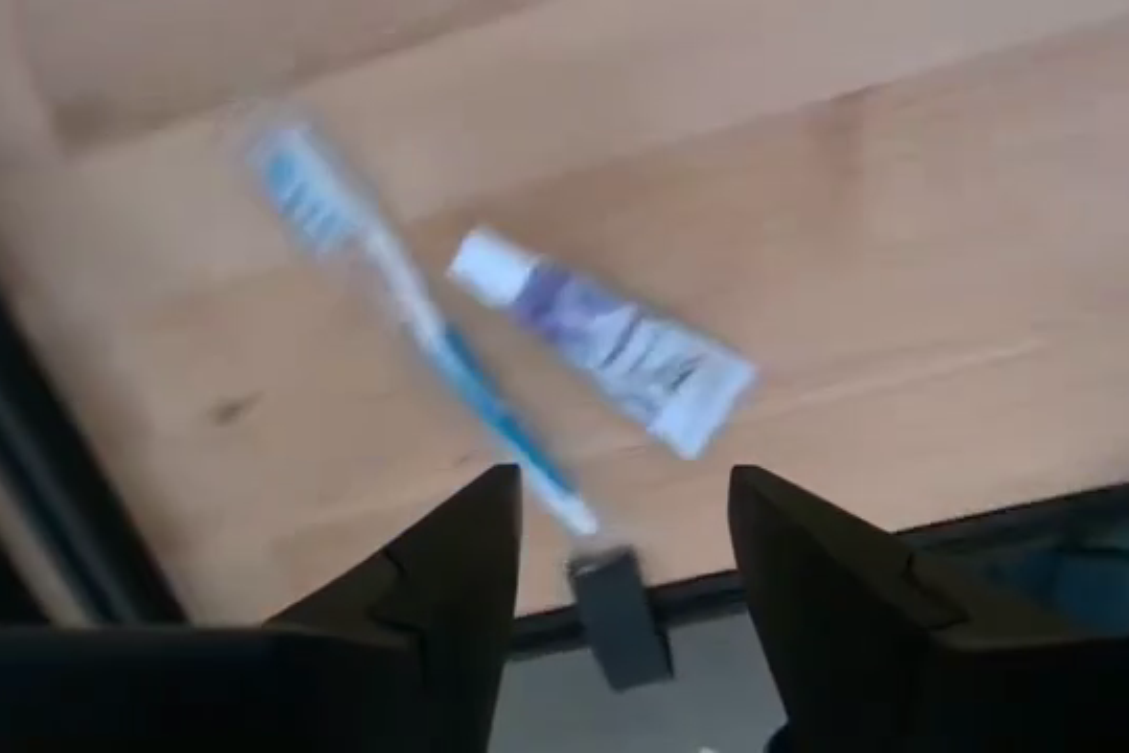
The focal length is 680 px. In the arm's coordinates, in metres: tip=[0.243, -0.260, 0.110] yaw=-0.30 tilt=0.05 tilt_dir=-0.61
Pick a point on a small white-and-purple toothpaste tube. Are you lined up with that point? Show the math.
Small white-and-purple toothpaste tube: at (605, 344)
Spot straight below the gripper: (583, 314)
Gap right in the image ≈ 0.007 m
Gap up in the image ≈ -0.010 m
Image right, in the arm's axes = (cos(yaw), sin(yaw)) = (cos(-0.30), sin(-0.30)) = (0.955, -0.296)
Image up, in the arm's axes = (-sin(yaw), cos(yaw)) = (0.296, 0.955)
Move = gap right × image right + gap up × image up = 0.007 × (0.955, -0.296) + (-0.010) × (0.296, 0.955) = (0.004, -0.012) m
Target = tip + move = (0.243, -0.260) + (0.004, -0.012) = (0.247, -0.272) m
Length of the move = √(0.004² + (-0.012)²) = 0.013 m
Lined up (within 0.02 m)? 0.013 < 0.02, so yes
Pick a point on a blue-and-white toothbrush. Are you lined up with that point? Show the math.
Blue-and-white toothbrush: at (417, 314)
Spot straight below the gripper: (583, 314)
Gap right in the image ≈ -0.055 m
Gap up in the image ≈ -0.002 m
Image right, in the arm's axes = (cos(yaw), sin(yaw)) = (cos(-0.30), sin(-0.30)) = (0.955, -0.296)
Image up, in the arm's axes = (-sin(yaw), cos(yaw)) = (0.296, 0.955)
Move = gap right × image right + gap up × image up = -0.055 × (0.955, -0.296) + (-0.002) × (0.296, 0.955) = (-0.053, 0.014) m
Target = tip + move = (0.243, -0.260) + (-0.053, 0.014) = (0.190, -0.246) m
Length of the move = √((-0.053)² + 0.014²) = 0.055 m
Lined up (within 0.02 m)? 0.055 ≥ 0.02, so no
